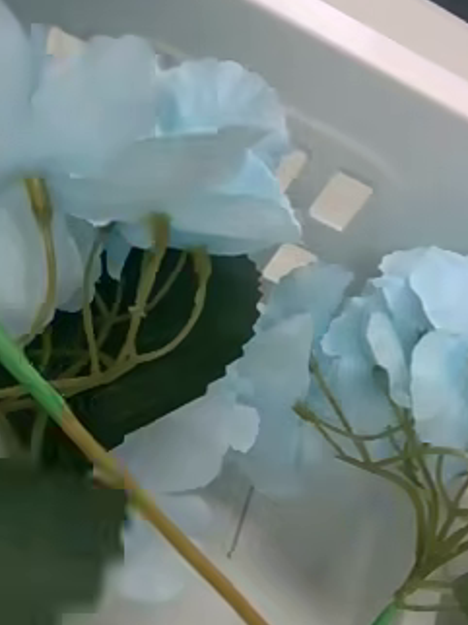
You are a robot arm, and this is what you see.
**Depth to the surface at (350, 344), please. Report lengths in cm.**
About 24.1 cm.

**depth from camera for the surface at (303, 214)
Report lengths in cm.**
About 27.9 cm.

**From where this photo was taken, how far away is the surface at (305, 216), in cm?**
About 28.0 cm.

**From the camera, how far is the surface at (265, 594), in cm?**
About 26.8 cm.

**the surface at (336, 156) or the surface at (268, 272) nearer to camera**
The surface at (336, 156).

